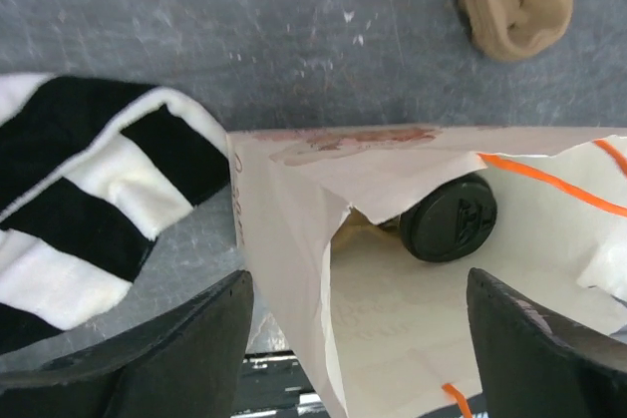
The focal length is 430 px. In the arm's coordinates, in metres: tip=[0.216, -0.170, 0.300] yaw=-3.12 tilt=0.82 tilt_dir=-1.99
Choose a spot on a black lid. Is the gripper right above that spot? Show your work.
Black lid: at (449, 222)
Where the gripper would land: (317, 255)
Offset right in the image ≈ 0.152 m
Offset up in the image ≈ -0.011 m (measured parallel to the ground, though from here the point appears above the landing spot)
Image right, in the arm's axes = (cos(yaw), sin(yaw)) = (cos(-3.12), sin(-3.12)) = (-1.000, -0.022)
Image up, in the arm's axes = (-sin(yaw), cos(yaw)) = (0.022, -1.000)
Move = offset right · image right + offset up · image up = 0.152 · (-1.000, -0.022) + (-0.011) · (0.022, -1.000) = (-0.152, 0.008) m
New position = tip + move = (0.216, -0.170) + (-0.152, 0.008) = (0.064, -0.162) m
Length of the move = √((-0.152)² + 0.008²) = 0.152 m
Lined up (within 0.02 m)? 0.152 ≥ 0.02, so no
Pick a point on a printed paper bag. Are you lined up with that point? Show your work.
Printed paper bag: at (367, 304)
Where the gripper would land: (317, 255)
Offset right in the image ≈ 0.068 m
Offset up in the image ≈ -0.062 m
Image right, in the arm's axes = (cos(yaw), sin(yaw)) = (cos(-3.12), sin(-3.12)) = (-1.000, -0.022)
Image up, in the arm's axes = (-sin(yaw), cos(yaw)) = (0.022, -1.000)
Move = offset right · image right + offset up · image up = 0.068 · (-1.000, -0.022) + (-0.062) · (0.022, -1.000) = (-0.069, 0.061) m
New position = tip + move = (0.216, -0.170) + (-0.069, 0.061) = (0.147, -0.109) m
Length of the move = √((-0.069)² + 0.061²) = 0.092 m
Lined up (within 0.02 m)? 0.092 ≥ 0.02, so no
